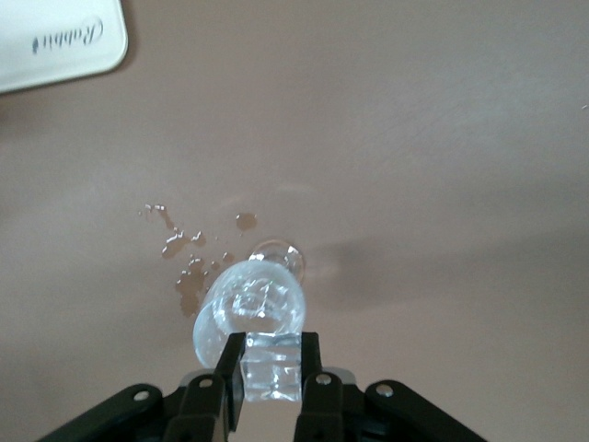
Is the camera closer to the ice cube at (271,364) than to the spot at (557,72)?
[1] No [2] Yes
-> [2] Yes
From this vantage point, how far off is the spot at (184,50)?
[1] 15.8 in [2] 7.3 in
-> [1] 15.8 in
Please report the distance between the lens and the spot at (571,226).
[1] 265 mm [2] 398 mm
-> [2] 398 mm
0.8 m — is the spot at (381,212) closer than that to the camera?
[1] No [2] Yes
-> [2] Yes
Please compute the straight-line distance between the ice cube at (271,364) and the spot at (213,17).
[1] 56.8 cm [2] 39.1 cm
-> [2] 39.1 cm
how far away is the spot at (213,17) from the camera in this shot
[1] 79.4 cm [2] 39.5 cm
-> [2] 39.5 cm
